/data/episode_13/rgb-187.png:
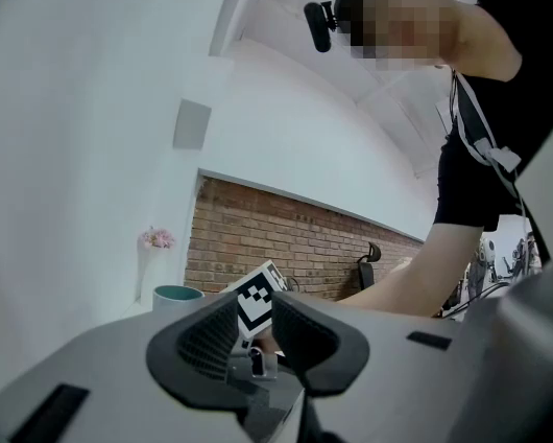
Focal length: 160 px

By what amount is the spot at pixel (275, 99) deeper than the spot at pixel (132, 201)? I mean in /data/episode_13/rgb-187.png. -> 28.2 in.
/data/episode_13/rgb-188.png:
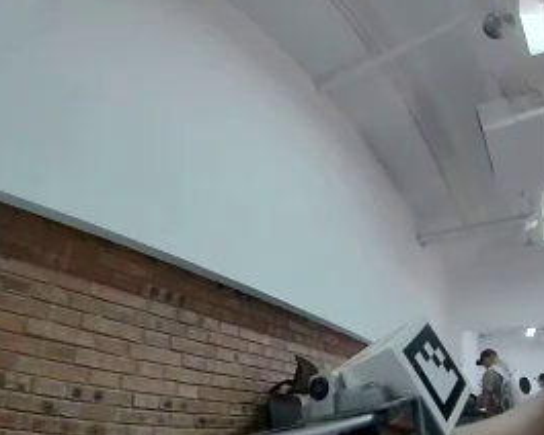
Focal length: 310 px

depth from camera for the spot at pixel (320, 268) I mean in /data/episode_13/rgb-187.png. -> 47.7 in.
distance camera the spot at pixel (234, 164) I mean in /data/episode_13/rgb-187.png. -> 32.7 in.
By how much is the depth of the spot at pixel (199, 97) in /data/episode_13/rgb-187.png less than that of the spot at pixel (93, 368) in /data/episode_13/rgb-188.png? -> 8.4 in.
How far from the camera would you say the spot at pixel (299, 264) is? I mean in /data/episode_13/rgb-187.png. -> 43.8 in.
